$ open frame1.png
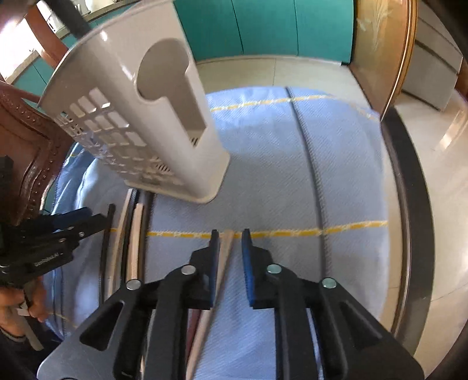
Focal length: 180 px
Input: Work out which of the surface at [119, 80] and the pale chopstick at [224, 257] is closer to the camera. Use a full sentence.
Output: Of the surface at [119, 80] and the pale chopstick at [224, 257], the shallower in depth is the surface at [119, 80].
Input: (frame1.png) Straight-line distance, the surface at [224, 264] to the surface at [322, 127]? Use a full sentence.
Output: Between the surface at [224, 264] and the surface at [322, 127], the distance is 16.4 centimetres.
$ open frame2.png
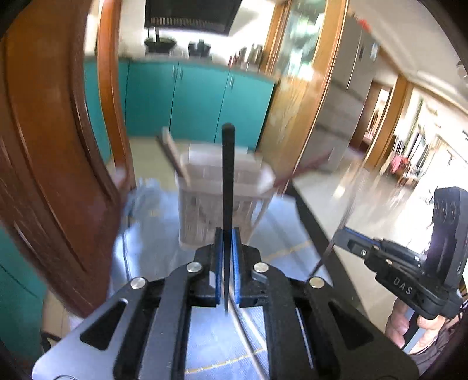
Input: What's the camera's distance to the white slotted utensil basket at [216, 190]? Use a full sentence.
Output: The distance from the camera to the white slotted utensil basket at [216, 190] comes out to 24.2 centimetres.
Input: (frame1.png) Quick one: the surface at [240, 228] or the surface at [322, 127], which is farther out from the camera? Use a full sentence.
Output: As for the surface at [322, 127] and the surface at [240, 228], the farther away is the surface at [322, 127].
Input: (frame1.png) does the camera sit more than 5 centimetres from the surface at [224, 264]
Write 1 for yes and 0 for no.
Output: 1
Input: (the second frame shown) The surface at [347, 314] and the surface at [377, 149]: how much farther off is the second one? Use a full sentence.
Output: The front-to-back separation from the surface at [347, 314] back to the surface at [377, 149] is 301.2 centimetres.
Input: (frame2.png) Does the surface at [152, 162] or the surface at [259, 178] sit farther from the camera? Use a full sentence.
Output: Of the two, the surface at [152, 162] and the surface at [259, 178], the farther is the surface at [152, 162].
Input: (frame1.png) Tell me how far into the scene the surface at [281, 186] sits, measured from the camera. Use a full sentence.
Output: The distance from the camera to the surface at [281, 186] comes out to 15.1 centimetres.
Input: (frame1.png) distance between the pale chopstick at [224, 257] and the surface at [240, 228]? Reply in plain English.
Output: Straight-line distance, the pale chopstick at [224, 257] to the surface at [240, 228]: 2.7 centimetres.
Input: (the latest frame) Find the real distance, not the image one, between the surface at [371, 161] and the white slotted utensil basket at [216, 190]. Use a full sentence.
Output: Measured in 3D, the distance from the surface at [371, 161] to the white slotted utensil basket at [216, 190] is 462.5 centimetres.
